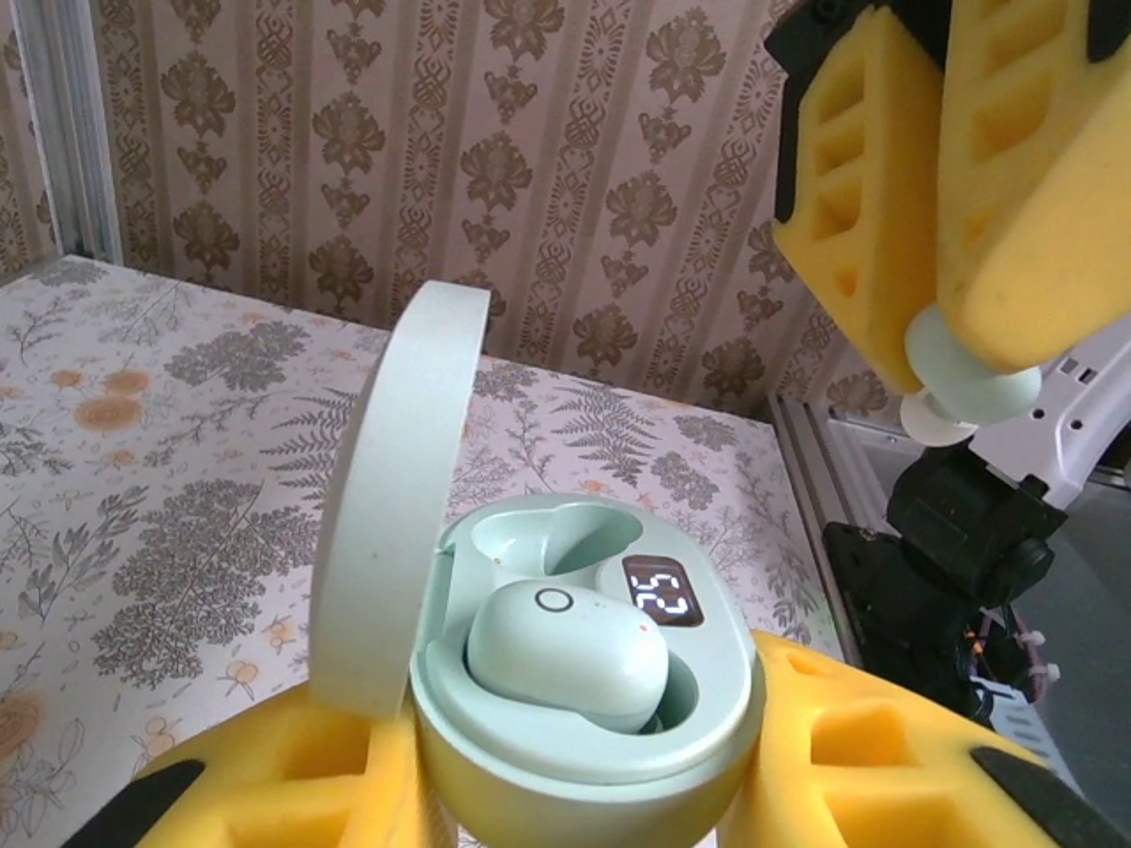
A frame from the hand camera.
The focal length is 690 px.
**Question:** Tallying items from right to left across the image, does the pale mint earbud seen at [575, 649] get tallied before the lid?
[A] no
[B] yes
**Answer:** [B] yes

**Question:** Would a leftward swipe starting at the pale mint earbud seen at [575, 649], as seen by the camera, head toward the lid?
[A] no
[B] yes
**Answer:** [B] yes

